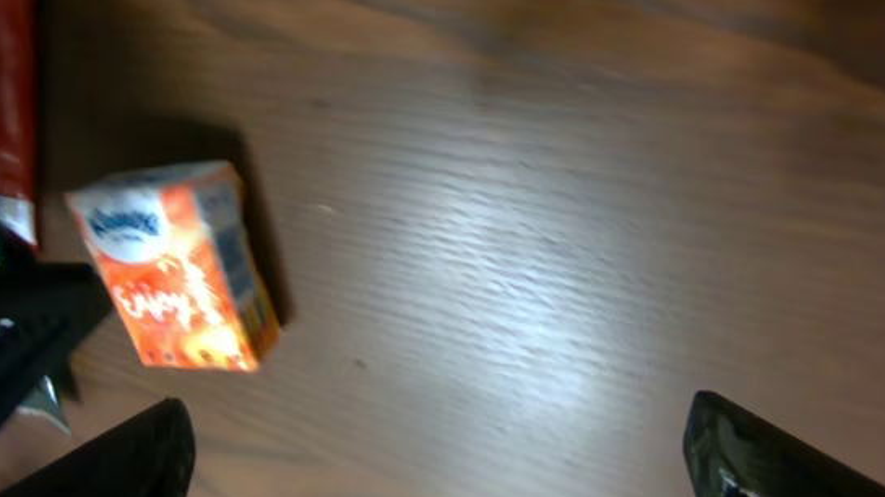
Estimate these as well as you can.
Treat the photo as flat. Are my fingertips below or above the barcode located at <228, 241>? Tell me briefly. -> The fingertips appear below the barcode located at <228, 241> in the photo.
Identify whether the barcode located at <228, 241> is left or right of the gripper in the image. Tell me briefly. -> left
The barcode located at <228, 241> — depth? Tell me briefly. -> About 179 mm from the camera.
